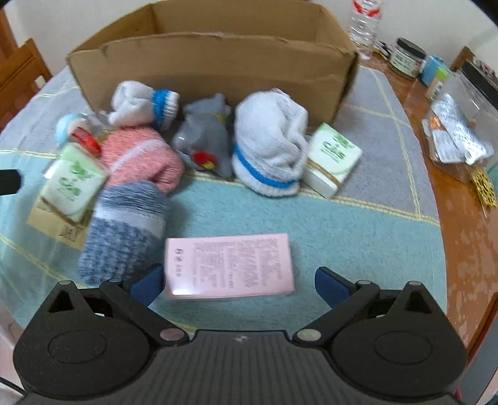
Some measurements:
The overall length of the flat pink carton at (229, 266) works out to 3in.
